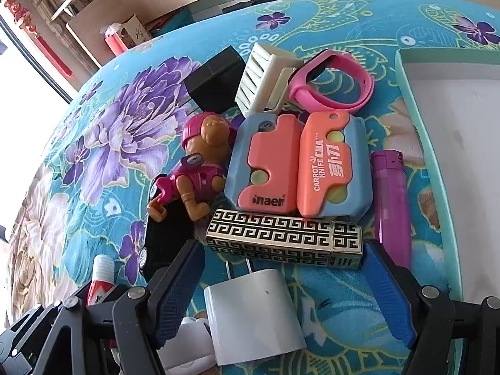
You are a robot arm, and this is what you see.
Trimming one side off the image so that the pink wristband stays in, which side goes, the left or right? Answer: left
If a horizontal line sweeps down the photo from its top edge, which would it touch first, the white slotted clip or the gold-and-black patterned lighter @ (284, 237)? Answer: the white slotted clip
If this photo were rotated 90 degrees clockwise, would the pink wristband end up above or below the white charger block @ (252, 315)? Answer: below
If the image is cropped to the columns between its right edge and the black charger's center, is the purple lighter @ (392, 201)'s center inside the crop? Answer: yes
If you were moving the purple lighter @ (392, 201) instead, would you move it left or right, as the camera sees it, to put it dead centre? Answer: left
